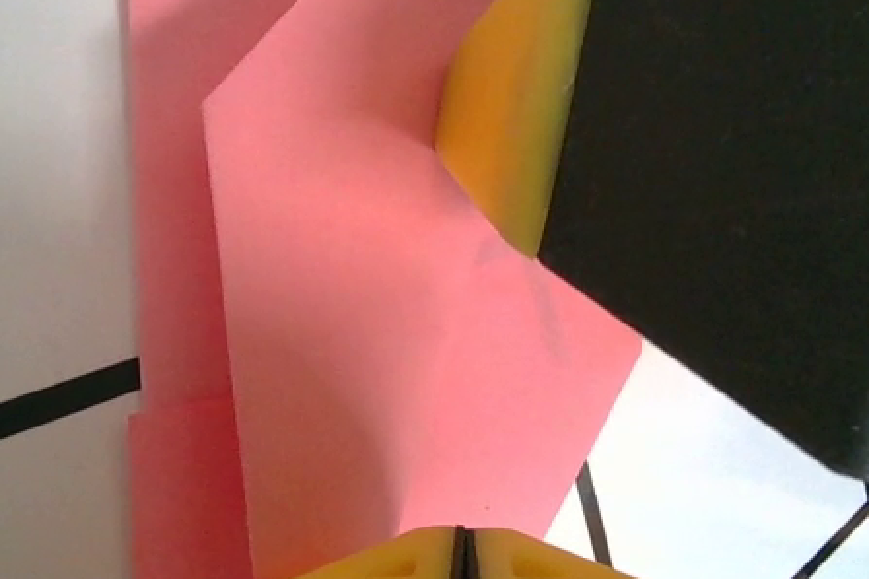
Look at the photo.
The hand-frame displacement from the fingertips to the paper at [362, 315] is 1.5 cm to the left, 1.7 cm up and 3.1 cm forward.
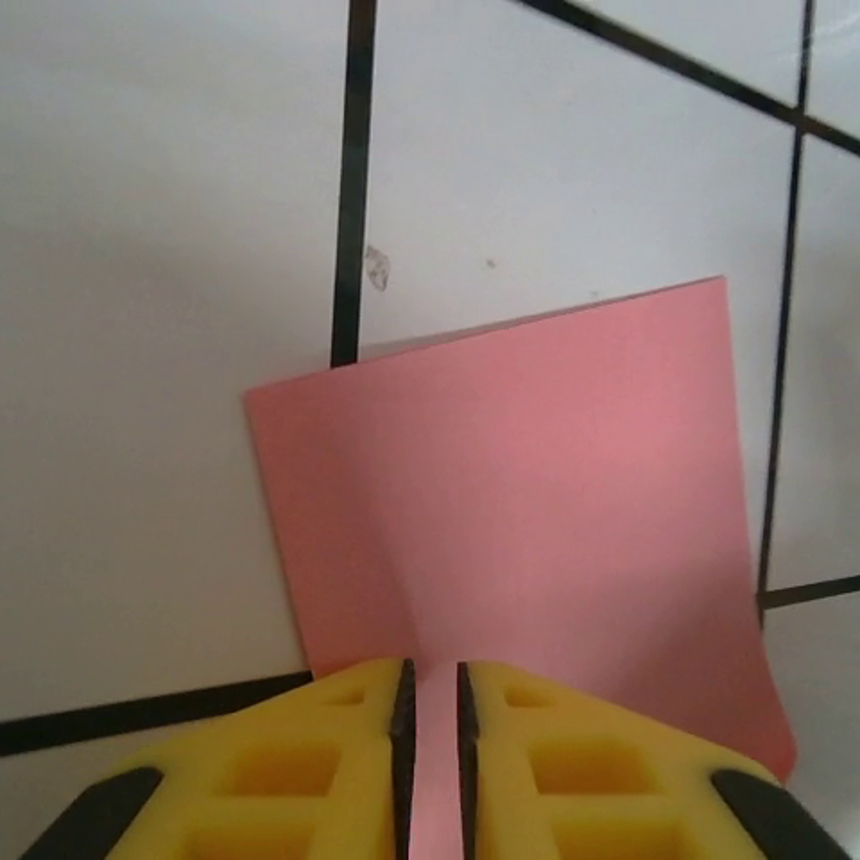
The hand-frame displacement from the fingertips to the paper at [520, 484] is 1.3 cm to the right, 1.6 cm up and 2.7 cm forward.
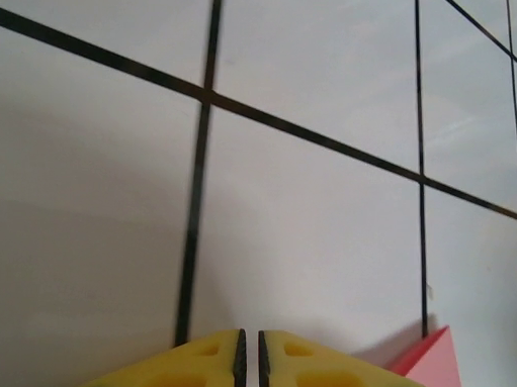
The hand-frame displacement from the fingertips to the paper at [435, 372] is 6.6 cm to the right, 4.4 cm down and 3.1 cm forward.
